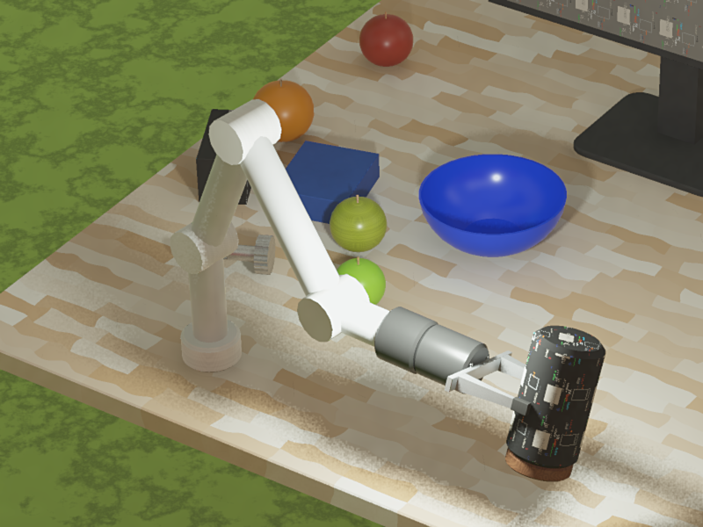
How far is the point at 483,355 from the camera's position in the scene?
113.28 inches

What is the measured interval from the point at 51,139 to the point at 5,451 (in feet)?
2.93

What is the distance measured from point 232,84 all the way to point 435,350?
7.560 ft

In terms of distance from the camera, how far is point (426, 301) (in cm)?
331.5

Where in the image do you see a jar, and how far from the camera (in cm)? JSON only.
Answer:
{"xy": [554, 402], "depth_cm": 279.3}

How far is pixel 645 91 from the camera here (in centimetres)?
369.6

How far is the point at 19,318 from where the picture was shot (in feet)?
10.86

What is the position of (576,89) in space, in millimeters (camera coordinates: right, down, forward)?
(299, -232, 3706)

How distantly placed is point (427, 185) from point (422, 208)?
0.192 feet

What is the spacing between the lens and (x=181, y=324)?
3291 millimetres

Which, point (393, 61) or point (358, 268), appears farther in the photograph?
point (393, 61)

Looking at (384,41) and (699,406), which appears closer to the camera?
(699,406)

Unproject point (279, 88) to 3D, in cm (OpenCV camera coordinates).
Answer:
(-9.2, -22.6, 358.2)

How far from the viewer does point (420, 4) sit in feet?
12.81

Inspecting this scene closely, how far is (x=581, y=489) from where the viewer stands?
302.0 cm

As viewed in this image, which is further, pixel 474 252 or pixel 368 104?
pixel 368 104

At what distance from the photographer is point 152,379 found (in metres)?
3.20

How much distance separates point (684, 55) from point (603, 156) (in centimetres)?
16.7
